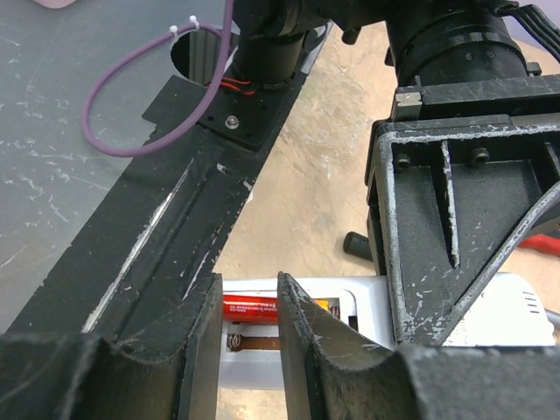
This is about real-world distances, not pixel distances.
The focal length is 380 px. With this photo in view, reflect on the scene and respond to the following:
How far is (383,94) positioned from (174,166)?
9.97 inches

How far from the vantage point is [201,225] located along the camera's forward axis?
1.057 feet

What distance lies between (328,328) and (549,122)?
126 mm

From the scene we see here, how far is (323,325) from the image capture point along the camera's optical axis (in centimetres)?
9.0

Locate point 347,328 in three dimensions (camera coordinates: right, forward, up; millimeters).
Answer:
(16, 90, -28)

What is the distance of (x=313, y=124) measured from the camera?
399 mm

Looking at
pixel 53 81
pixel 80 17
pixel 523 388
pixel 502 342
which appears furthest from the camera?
pixel 80 17

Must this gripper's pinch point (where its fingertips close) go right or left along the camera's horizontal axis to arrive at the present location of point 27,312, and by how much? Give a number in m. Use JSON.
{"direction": "left", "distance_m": 0.170}

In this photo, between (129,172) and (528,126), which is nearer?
(528,126)

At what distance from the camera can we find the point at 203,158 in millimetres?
352

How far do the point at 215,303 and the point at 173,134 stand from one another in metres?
0.217

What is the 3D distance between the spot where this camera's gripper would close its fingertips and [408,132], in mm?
84

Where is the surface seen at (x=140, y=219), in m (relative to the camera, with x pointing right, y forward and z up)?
(-0.117, 0.311, -0.008)

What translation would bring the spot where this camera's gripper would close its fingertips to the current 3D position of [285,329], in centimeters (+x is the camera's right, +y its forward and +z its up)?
(1.3, -3.5, -0.7)

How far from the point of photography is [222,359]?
0.453ft

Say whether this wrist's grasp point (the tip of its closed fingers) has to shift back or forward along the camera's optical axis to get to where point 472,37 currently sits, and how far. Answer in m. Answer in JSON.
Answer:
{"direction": "forward", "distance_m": 0.031}

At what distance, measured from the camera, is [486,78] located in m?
0.167

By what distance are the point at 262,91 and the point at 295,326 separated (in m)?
0.343

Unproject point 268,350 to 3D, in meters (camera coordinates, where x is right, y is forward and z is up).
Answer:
(-0.005, 0.141, -0.053)

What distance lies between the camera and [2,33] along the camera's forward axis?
37.2 centimetres

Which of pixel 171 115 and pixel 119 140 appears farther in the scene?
pixel 171 115

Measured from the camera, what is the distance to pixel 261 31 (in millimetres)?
326

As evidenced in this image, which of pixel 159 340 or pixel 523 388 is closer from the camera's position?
pixel 523 388

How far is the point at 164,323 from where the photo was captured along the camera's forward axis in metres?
0.089

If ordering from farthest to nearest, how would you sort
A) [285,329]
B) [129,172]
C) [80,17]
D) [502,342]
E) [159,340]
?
1. [80,17]
2. [129,172]
3. [502,342]
4. [285,329]
5. [159,340]

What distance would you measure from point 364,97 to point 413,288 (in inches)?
13.20

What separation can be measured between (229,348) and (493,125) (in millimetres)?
130
